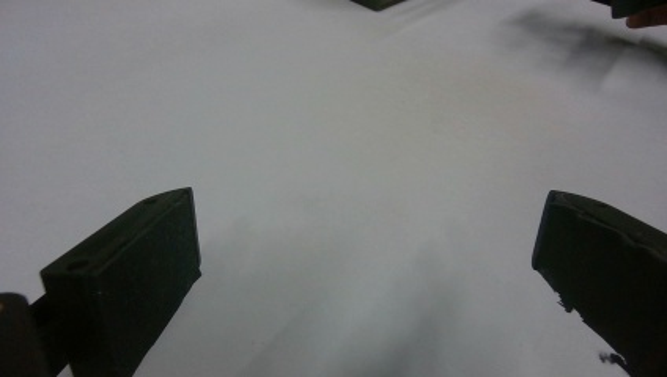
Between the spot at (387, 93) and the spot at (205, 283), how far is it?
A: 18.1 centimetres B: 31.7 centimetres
A
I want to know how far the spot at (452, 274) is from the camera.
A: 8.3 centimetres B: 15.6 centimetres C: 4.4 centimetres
B
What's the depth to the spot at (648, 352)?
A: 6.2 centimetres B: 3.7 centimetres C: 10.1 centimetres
A
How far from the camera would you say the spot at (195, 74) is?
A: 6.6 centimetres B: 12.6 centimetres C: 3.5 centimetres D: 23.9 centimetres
D
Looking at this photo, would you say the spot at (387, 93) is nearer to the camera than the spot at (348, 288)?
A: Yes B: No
B
